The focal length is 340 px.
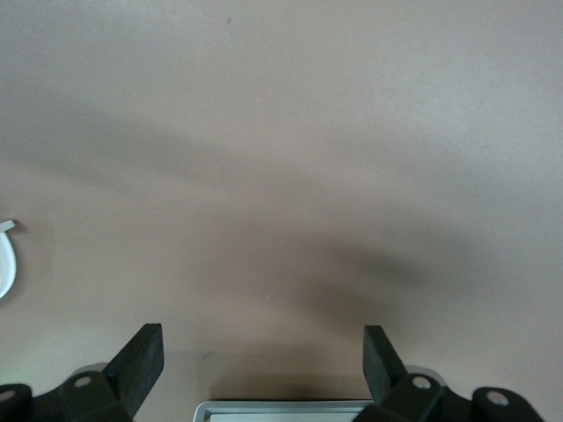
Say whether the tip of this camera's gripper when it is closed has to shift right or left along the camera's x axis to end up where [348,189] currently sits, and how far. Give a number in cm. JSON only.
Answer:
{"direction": "right", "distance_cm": 7.7}

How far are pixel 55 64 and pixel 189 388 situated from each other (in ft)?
1.349

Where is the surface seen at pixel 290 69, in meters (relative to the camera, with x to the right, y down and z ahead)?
(0.006, -0.131, 0.308)

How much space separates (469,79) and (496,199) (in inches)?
5.10

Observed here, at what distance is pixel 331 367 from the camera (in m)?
0.449

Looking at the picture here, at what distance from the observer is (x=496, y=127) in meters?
0.329

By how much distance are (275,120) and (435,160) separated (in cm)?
16.4

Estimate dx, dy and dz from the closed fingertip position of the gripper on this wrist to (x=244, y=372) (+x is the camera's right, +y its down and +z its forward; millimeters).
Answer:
(-42, 147, 287)

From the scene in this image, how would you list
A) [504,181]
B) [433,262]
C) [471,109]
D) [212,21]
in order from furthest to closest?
[433,262] → [504,181] → [471,109] → [212,21]

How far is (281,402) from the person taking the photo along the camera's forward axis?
46.9 centimetres

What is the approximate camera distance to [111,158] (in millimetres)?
338

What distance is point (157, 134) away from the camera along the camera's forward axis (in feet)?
1.079

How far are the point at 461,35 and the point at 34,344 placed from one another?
1.929ft

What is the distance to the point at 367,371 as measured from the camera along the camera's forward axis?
0.464ft

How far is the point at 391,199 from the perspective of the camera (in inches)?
14.06

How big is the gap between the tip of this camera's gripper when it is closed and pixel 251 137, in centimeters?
21.7

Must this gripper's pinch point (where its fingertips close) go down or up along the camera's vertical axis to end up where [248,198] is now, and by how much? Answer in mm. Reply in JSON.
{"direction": "up", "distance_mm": 79}

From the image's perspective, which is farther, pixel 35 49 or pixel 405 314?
pixel 405 314

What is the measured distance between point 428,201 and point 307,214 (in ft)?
0.423

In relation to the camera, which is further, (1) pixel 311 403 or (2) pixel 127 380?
(1) pixel 311 403

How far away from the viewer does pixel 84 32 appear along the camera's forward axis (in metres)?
0.295

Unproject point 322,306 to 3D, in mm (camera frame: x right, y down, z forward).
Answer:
(46, 110, 410)

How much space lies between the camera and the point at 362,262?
387mm

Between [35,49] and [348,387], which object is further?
[348,387]

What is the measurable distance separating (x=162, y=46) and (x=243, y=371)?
39.2cm

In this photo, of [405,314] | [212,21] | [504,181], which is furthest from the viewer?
[405,314]

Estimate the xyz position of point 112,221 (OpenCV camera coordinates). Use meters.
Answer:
(-0.185, 0.007, 0.364)
